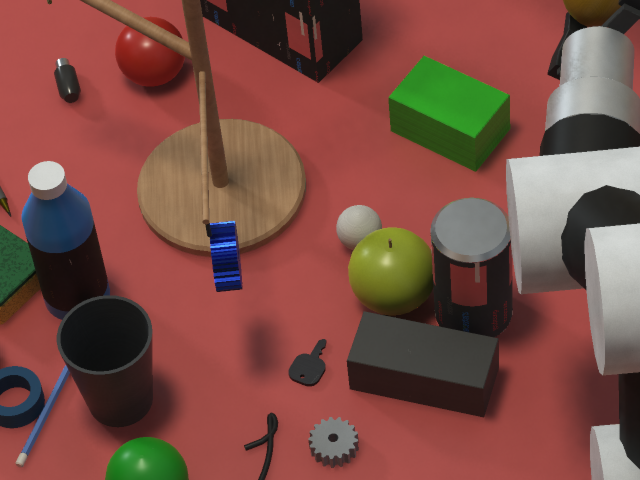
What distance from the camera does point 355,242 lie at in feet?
6.65

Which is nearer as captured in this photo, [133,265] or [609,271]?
[609,271]

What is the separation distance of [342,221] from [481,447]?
24.2 centimetres

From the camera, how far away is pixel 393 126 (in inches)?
83.50

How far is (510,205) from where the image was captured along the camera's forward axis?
5.831 feet

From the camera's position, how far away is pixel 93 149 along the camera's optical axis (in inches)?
84.32

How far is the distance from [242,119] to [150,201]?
0.13 metres

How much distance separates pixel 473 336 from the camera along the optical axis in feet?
6.35

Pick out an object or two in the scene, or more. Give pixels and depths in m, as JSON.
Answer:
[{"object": "block", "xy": [449, 113], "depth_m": 2.074}, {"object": "plug", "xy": [67, 81], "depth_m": 2.167}]

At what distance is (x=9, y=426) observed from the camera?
6.439 feet

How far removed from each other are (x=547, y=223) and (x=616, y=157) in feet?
0.25

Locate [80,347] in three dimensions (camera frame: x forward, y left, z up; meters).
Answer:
(1.941, 0.197, -0.089)

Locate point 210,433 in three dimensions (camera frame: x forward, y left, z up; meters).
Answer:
(1.948, 0.091, -0.160)

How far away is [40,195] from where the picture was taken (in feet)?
6.27

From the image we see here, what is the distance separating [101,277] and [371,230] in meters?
0.23

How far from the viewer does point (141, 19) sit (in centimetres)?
195.9

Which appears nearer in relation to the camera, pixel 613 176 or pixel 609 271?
pixel 609 271
